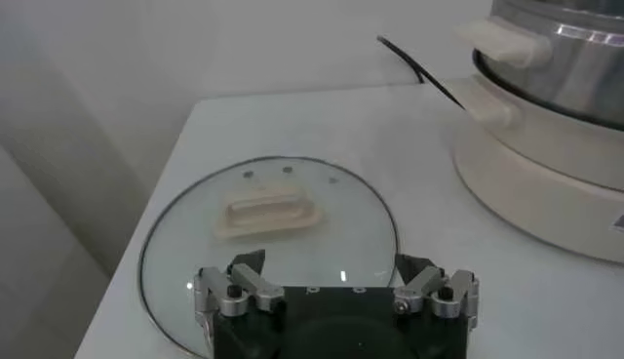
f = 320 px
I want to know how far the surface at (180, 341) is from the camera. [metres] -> 0.27
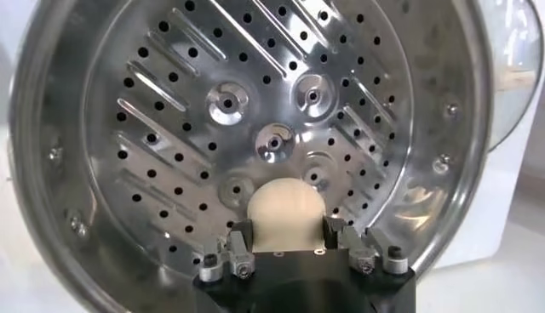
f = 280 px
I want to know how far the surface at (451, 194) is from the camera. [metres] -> 0.22
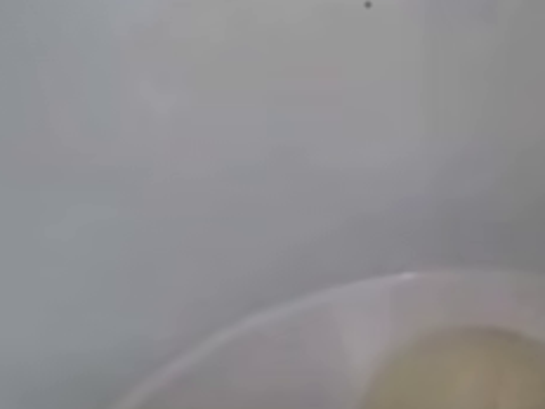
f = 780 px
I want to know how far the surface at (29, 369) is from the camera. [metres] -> 0.27
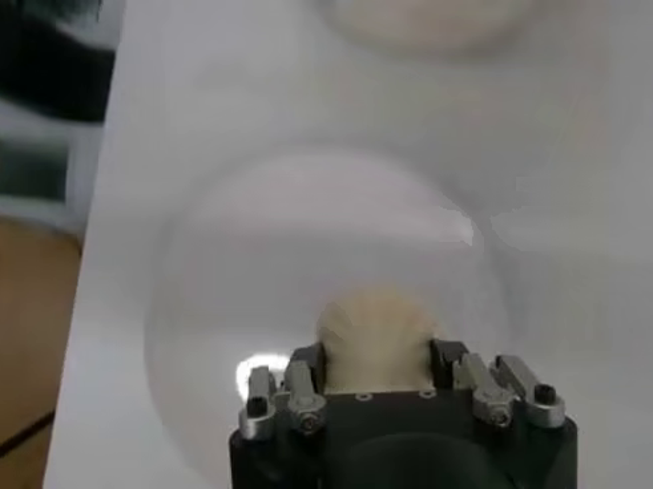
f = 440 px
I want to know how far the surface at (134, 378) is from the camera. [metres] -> 0.40
